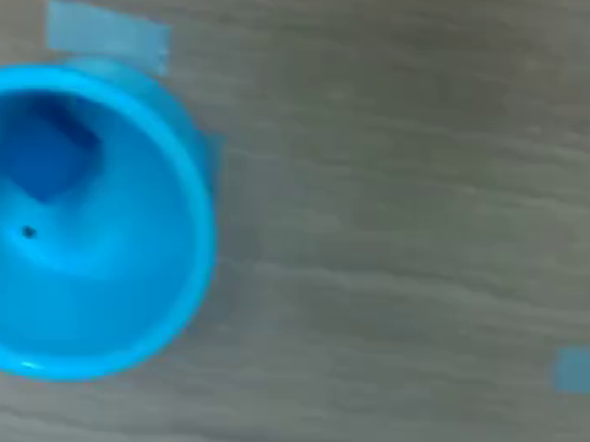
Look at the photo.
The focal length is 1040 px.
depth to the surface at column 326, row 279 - 0.399 m
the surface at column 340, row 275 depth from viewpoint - 0.398 m
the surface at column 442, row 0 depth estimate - 0.366 m
